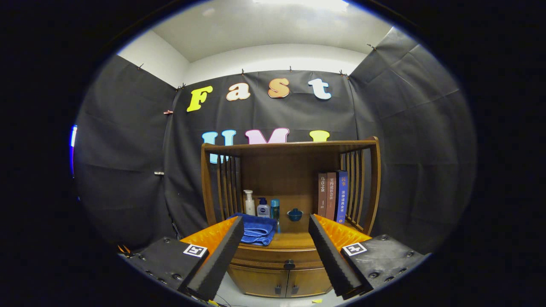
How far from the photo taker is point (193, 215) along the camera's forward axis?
1122 mm

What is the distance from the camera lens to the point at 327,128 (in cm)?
102.4

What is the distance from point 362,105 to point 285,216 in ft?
3.84

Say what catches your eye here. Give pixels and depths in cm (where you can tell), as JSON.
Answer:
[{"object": "dark round knob", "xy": [289, 265]}, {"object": "countertop", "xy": [299, 240], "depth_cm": 41.2}, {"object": "wooden cabinet", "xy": [290, 187], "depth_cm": 74.3}, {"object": "white pump bottle", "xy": [248, 203], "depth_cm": 62.8}, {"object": "slim blue bottle", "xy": [274, 209], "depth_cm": 60.6}, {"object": "folded blue towel", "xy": [257, 230], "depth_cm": 44.2}]

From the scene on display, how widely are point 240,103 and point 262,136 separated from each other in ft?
1.32

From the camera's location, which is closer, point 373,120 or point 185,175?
point 373,120

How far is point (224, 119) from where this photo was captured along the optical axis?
3.609ft

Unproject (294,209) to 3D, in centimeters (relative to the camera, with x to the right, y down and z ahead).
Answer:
(9.4, 28.7, 64.3)

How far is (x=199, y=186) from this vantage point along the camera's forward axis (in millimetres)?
1097

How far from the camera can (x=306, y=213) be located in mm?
694

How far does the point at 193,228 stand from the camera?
111.5cm

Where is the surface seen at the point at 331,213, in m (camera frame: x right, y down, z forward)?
(0.247, 0.277, 0.540)

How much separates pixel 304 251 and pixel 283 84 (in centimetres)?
131.3

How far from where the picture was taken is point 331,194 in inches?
21.52

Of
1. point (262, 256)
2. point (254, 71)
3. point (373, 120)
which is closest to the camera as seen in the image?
point (262, 256)

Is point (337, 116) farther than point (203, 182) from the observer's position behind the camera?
Yes

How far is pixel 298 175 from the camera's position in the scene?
743mm

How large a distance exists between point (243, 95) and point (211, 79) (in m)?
0.53
